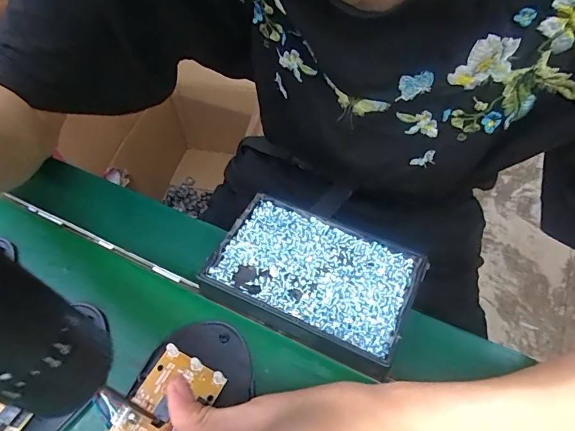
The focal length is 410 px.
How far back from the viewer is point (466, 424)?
0.194 meters

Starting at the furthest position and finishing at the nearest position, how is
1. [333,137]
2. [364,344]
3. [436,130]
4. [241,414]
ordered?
[333,137] > [436,130] > [364,344] > [241,414]

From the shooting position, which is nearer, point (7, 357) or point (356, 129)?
point (7, 357)

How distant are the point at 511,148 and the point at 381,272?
12.7cm

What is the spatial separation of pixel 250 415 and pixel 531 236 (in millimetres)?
1152

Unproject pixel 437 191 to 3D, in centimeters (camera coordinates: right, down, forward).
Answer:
(12.9, -2.1, 35.3)

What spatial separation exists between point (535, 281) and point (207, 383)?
3.519 ft

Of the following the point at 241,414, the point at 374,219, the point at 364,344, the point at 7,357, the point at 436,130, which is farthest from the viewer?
the point at 374,219

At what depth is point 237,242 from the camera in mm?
297

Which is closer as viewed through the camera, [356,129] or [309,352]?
[309,352]

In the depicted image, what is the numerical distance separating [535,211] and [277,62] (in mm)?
1023

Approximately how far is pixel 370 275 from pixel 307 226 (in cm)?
5.9

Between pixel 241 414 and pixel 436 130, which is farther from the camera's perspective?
pixel 436 130

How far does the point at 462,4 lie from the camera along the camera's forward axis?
23.4 cm

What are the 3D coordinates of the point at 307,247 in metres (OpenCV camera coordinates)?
(0.014, 0.023, 0.296)

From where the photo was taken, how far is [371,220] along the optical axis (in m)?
0.420

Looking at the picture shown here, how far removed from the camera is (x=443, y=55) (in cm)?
25.0

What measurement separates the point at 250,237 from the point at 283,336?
0.243 ft

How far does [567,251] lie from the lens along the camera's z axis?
1092 mm

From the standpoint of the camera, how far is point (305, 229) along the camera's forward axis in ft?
1.000

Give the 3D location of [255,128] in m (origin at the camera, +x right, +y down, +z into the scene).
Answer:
(-0.063, -0.173, 0.819)

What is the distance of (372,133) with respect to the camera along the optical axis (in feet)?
1.057

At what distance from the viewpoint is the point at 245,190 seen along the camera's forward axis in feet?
1.594
